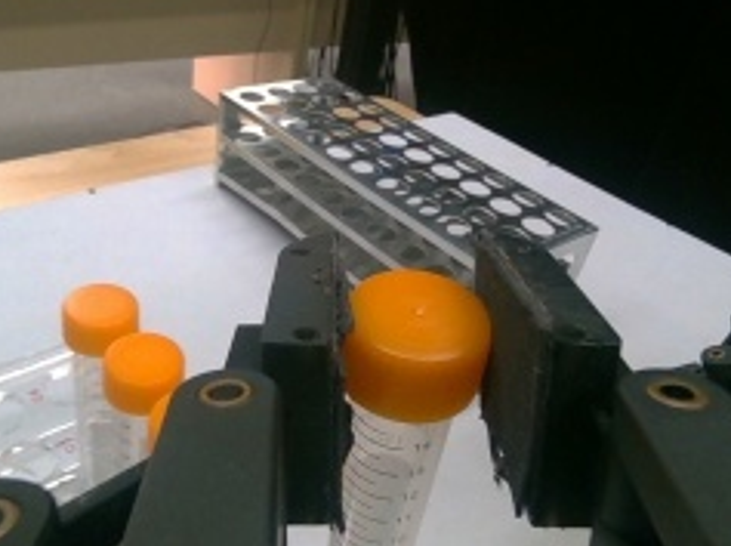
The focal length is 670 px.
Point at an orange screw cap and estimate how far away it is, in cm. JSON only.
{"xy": [100, 306], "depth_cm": 18.6}
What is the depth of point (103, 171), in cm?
53.0
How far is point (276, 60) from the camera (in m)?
1.927
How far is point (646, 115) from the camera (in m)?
1.182
